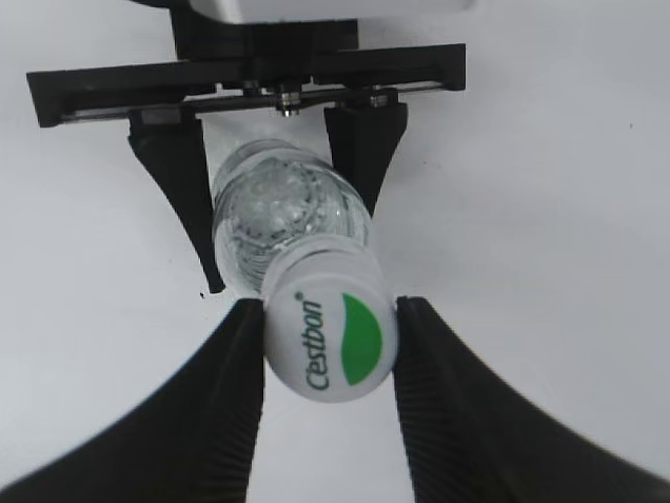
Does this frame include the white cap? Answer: Yes.
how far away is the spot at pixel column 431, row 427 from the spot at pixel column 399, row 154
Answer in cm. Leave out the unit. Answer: 21.4
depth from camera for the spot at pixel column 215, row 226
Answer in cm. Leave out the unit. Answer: 18.3
